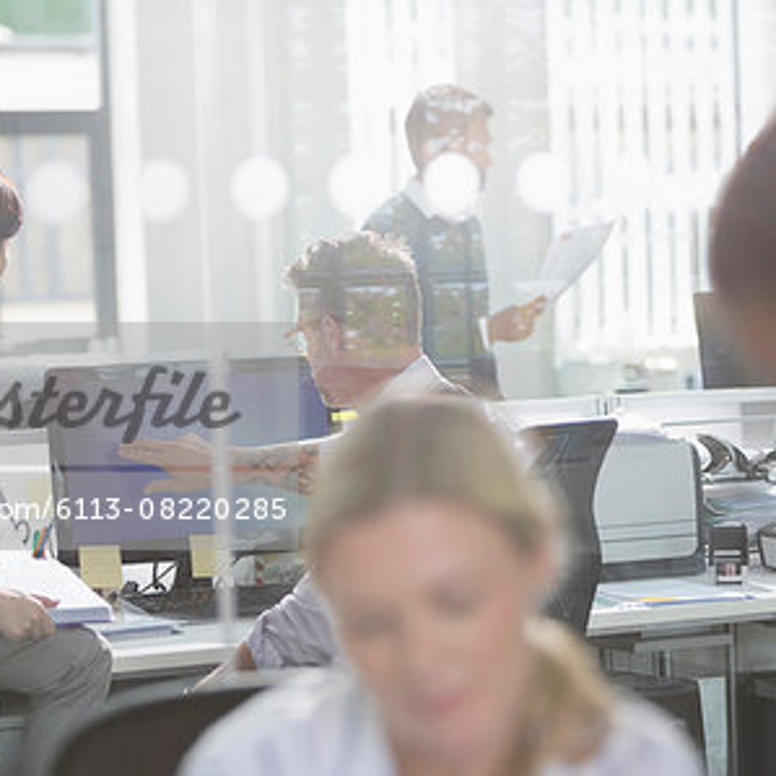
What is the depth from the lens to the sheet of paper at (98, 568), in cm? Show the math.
Edge pixels: (100, 545), (100, 591)
Actual size across the view: about 8.1 cm
Size in pixels = 591 - 545 = 46 px
Focal length: about 3130 px
Distance from the camera = focal length * actual size / size in pixels = 3130 * 8.1 / 46 = 551.2 cm
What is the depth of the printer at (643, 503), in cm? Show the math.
Edge pixels: (650, 427), (650, 578)
Actual size across the view: about 29.4 cm
Size in pixels = 578 - 427 = 151 px
Distance from the camera = focal length * actual size / size in pixels = 3130 * 29.4 / 151 = 609.4 cm
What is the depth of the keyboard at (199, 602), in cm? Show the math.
Edge pixels: (125, 598), (285, 596)
Actual size across the view: about 28.8 cm
Size in pixels = sqrt((285 - 125)^2 + (598 - 596)^2) = 160 px
Distance from the camera = focal length * actual size / size in pixels = 3130 * 28.8 / 160 = 563.4 cm
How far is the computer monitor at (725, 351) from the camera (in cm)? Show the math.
Edge pixels: (695, 293), (764, 387)
Actual size across the view: about 25.4 cm
Size in pixels = sqrt((764 - 695)^2 + (387 - 293)^2) = 117 px
Distance from the camera = focal length * actual size / size in pixels = 3130 * 25.4 / 117 = 679.5 cm
